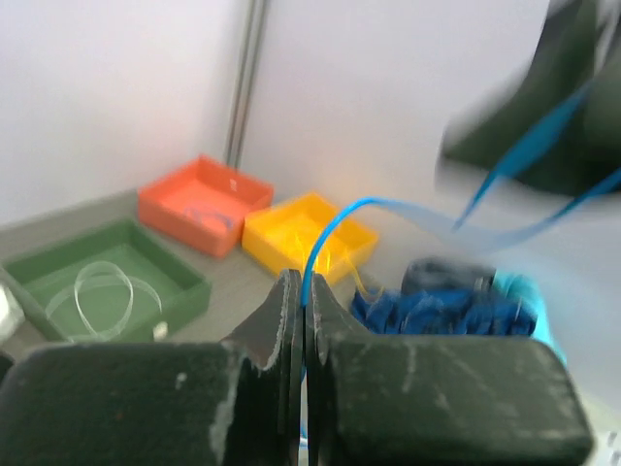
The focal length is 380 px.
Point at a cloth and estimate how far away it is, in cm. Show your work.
Pixel: (432, 272)
Endpoints: (404, 276), (494, 271)
Apparent size = √((494 - 404)² + (276 - 271)²) = 90 px
True size ≈ 14.1 cm
Distance = focal length · true size / apparent size = 380 · 14.1 / 90 = 59.5 cm
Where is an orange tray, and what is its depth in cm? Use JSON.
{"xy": [199, 204], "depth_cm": 77.9}
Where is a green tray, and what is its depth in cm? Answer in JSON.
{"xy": [40, 274], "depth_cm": 52.7}
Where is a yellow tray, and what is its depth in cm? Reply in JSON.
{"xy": [281, 233], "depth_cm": 77.1}
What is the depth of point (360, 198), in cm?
76.4
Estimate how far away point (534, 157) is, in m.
0.14
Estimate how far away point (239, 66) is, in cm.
79.5
